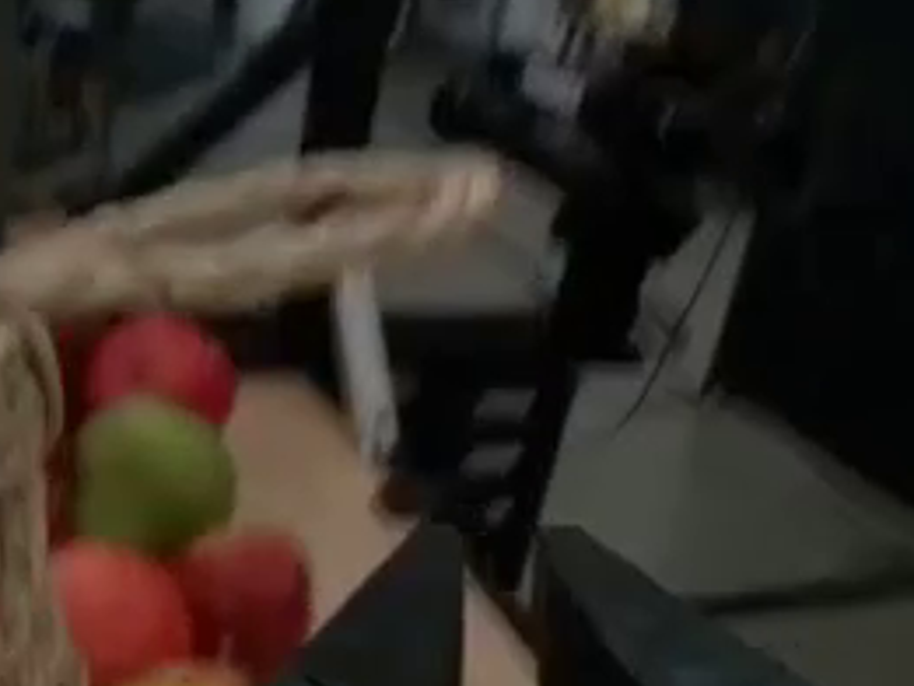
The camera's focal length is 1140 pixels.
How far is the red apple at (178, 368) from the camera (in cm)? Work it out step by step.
True size ~ 7.7 cm
Edges: (91, 359), (237, 375)
Size in the image = sqrt((237 - 91)**2 + (375 - 359)**2) = 147 px
Depth = focal length * true size / size in the image = 1140 * 7.7 / 147 = 59.7 cm
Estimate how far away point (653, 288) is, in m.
0.870
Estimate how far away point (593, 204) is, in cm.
86.3
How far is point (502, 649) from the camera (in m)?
0.535
